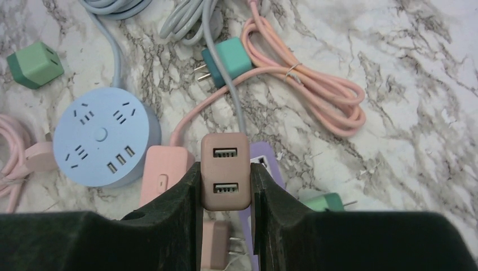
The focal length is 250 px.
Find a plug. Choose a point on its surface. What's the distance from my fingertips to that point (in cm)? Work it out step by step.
Where the fingertips would meet: at (229, 167), depth: about 14.9 cm
Plug: at (224, 146), depth: about 12.7 cm
Ahead = object depth - fingertip depth = 12.7 - 14.9 = -2.2 cm
Right of the fingertips: about -0.2 cm
Down from the fingertips: about -1.4 cm
Total distance = sqrt(ahead^2 + right^2 + down^2) = sqrt((-2.2)^2 + (-0.2)^2 + (-1.4)^2) = 2.6 cm
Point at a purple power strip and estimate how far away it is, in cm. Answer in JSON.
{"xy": [261, 149], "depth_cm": 23.4}
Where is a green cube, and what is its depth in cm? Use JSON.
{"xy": [35, 66], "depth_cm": 28.7}
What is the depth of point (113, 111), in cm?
26.0
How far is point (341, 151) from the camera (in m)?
0.257
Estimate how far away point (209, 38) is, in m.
0.251
